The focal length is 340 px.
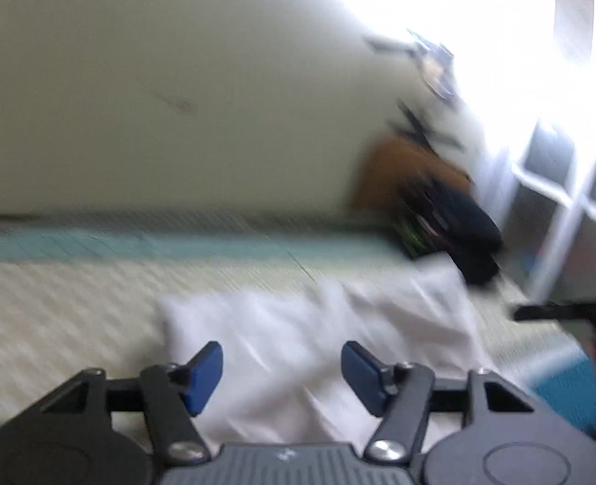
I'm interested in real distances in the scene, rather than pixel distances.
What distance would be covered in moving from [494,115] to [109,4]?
870mm

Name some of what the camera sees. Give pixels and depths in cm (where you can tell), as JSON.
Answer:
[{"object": "striped woven mat", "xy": [26, 322], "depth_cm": 27.4}, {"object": "dark bag", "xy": [457, 225], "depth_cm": 59.2}, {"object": "bright window", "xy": [576, 138]}, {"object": "crumpled white garment", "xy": [324, 335]}, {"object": "cream wall", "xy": [140, 92], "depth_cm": 47.7}]

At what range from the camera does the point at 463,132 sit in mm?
725

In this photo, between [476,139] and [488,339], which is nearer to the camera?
[488,339]

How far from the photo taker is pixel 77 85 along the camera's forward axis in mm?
429

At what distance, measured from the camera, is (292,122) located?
58.7cm

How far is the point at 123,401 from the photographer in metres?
0.079

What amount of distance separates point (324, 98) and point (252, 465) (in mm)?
616

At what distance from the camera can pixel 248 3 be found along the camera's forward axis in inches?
18.08

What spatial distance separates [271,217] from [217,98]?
9.59 inches

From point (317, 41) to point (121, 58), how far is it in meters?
0.331

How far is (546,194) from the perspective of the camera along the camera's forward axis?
27.66 inches

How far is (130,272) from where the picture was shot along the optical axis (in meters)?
0.414

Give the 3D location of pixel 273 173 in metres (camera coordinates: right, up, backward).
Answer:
(-0.045, 0.126, -0.615)

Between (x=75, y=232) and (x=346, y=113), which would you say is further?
(x=346, y=113)

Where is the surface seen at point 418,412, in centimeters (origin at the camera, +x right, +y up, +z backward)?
(2.9, -4.0, -7.1)

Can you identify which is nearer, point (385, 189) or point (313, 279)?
point (313, 279)

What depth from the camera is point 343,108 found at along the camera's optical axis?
0.606m
